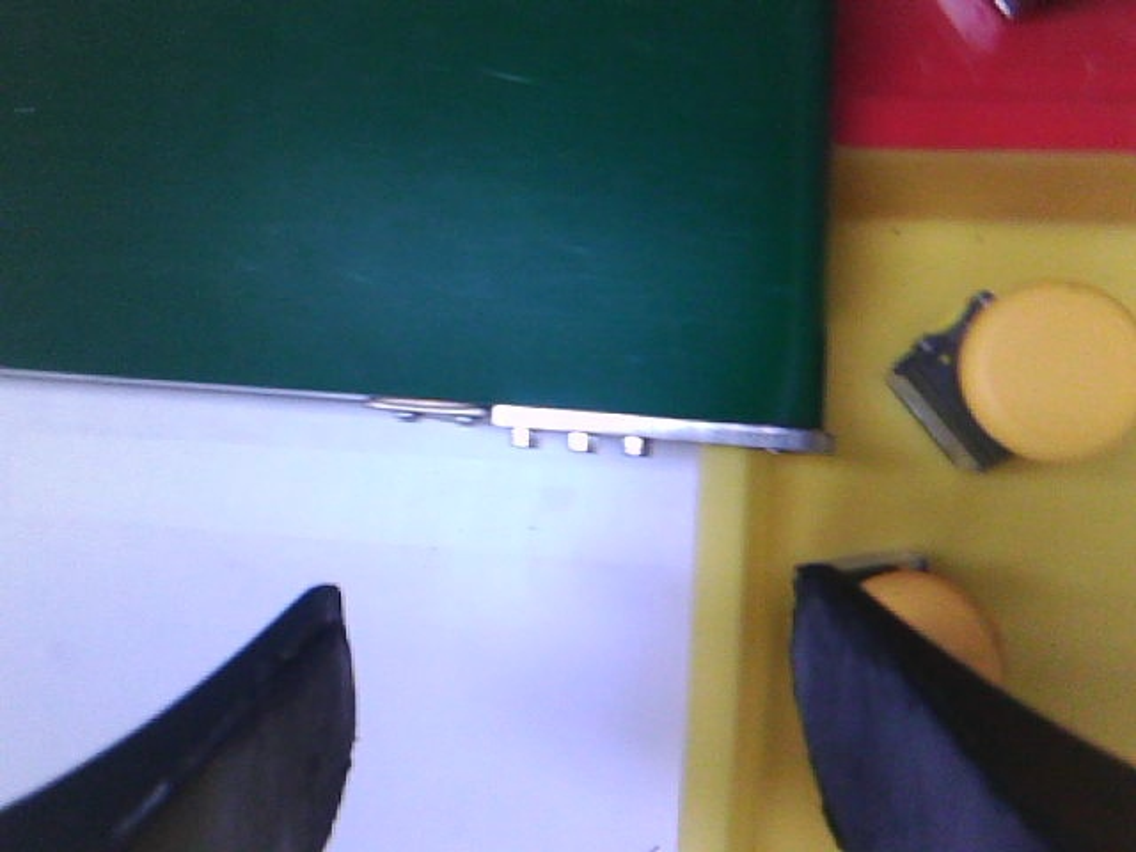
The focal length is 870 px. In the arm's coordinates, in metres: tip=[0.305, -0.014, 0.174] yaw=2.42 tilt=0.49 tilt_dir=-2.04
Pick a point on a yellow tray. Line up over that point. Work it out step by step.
Yellow tray: at (780, 533)
Where the gripper would land: (648, 565)
Error right in the picture ≈ 0.040 m
Error up in the picture ≈ 0.010 m
Picture right, in the arm's axes = (cos(yaw), sin(yaw)) = (cos(2.42), sin(2.42)) = (-0.751, 0.661)
Picture up, in the arm's axes = (-sin(yaw), cos(yaw)) = (-0.661, -0.751)
Move = error right × picture right + error up × picture up = 0.040 × (-0.751, 0.661) + 0.010 × (-0.661, -0.751) = (-0.037, 0.019) m
Target = tip + move = (0.305, -0.014) + (-0.037, 0.019) = (0.268, 0.005) m
Length of the move = √((-0.037)² + 0.019²) = 0.042 m
Lined up before moving (within 0.02 m)? 0.042 ≥ 0.02, so no
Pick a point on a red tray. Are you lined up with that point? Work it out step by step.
Red tray: at (996, 98)
Where the gripper would land: (648, 565)
Error right in the picture ≈ 0.098 m
Error up in the picture ≈ 0.125 m
Picture right, in the arm's axes = (cos(yaw), sin(yaw)) = (cos(2.42), sin(2.42)) = (-0.751, 0.661)
Picture up, in the arm's axes = (-sin(yaw), cos(yaw)) = (-0.661, -0.751)
Move = error right × picture right + error up × picture up = 0.098 × (-0.751, 0.661) + 0.125 × (-0.661, -0.751) = (-0.156, -0.029) m
Target = tip + move = (0.305, -0.014) + (-0.156, -0.029) = (0.149, -0.043) m
Length of the move = √((-0.156)² + (-0.029)²) = 0.159 m
Lined up (within 0.02 m)? 0.159 ≥ 0.02, so no
